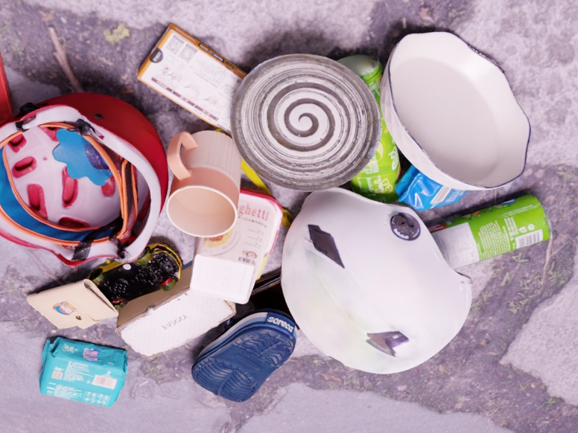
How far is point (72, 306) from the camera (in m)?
0.972
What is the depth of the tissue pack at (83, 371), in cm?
105.3
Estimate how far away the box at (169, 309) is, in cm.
99.4
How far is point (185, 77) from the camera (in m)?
0.820
